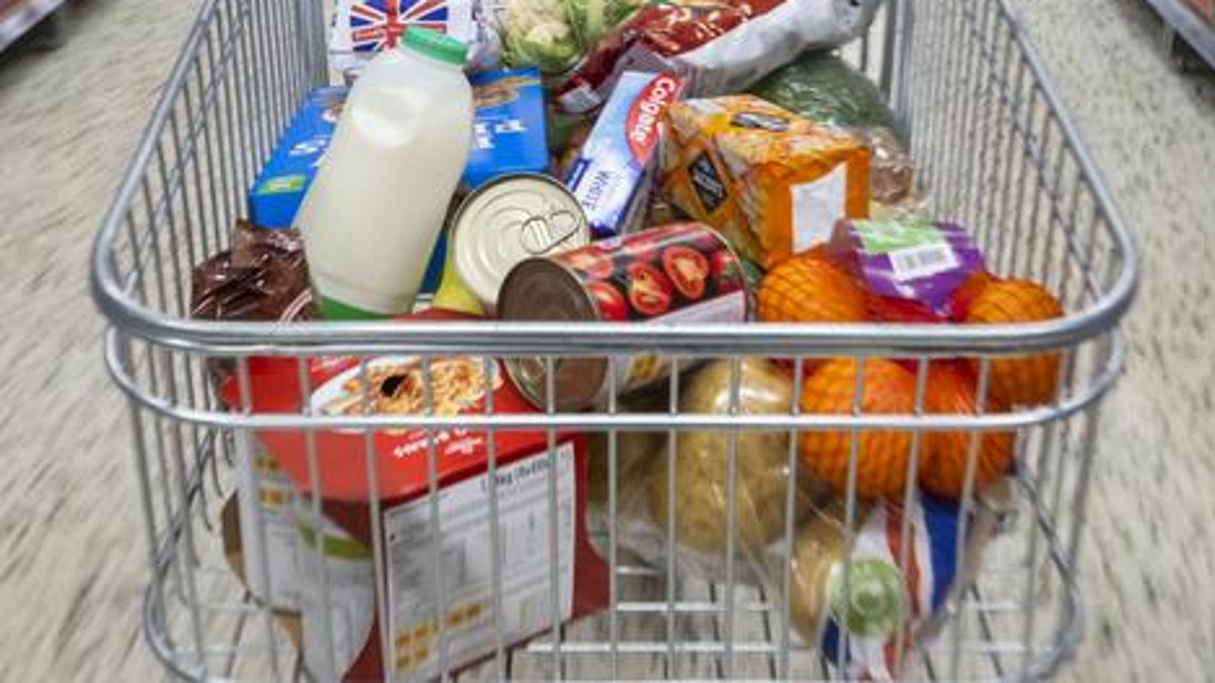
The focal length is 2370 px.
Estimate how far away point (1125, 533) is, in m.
1.787
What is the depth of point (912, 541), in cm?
115.9
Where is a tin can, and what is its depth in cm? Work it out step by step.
Location: (621, 297)
Opposite edges: (507, 362), (733, 250)
Size in pixels = sqrt((733 - 507)^2 + (362 - 250)^2) = 252 px
Physical size: about 12.5 cm
Depth = focal length * physical size / size in pixels = 2370 * 12.5 / 252 = 117.6 cm
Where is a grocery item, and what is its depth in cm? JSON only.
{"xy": [756, 1], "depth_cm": 162.5}
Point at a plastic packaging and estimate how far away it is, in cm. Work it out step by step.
Location: (388, 177)
Opposite edges: (343, 315), (437, 35)
Size in pixels = sqrt((437 - 343)^2 + (315 - 35)^2) = 295 px
Physical size: about 16.4 cm
Depth = focal length * physical size / size in pixels = 2370 * 16.4 / 295 = 131.8 cm
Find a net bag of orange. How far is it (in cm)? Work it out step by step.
Location: (896, 442)
Opposite edges: (800, 406), (1011, 458)
Size in pixels = sqrt((1011 - 800)^2 + (458 - 406)^2) = 217 px
Physical size: about 10.5 cm
Depth = focal length * physical size / size in pixels = 2370 * 10.5 / 217 = 114.7 cm
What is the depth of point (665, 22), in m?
1.612
